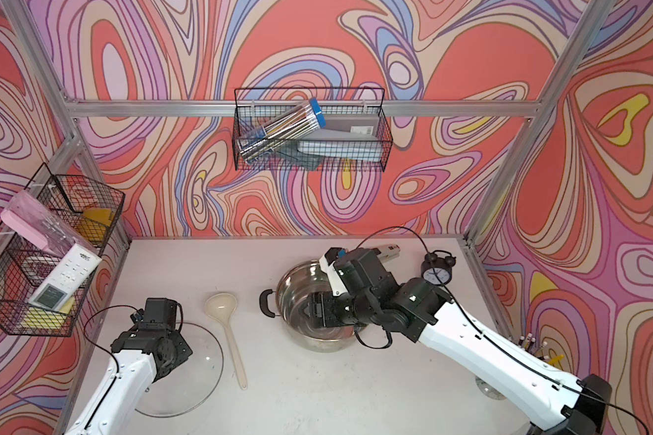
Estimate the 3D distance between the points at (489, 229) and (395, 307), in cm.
86.3
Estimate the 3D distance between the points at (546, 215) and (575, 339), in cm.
30.6
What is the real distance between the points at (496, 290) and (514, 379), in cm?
80.5
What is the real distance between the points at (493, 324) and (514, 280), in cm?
14.7
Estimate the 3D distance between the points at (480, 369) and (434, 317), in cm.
8.5
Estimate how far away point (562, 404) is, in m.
0.417
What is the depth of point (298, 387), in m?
0.910
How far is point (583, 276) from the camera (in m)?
0.800
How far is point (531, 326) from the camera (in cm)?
97.7
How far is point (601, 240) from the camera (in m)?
0.756
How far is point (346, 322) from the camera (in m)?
0.644
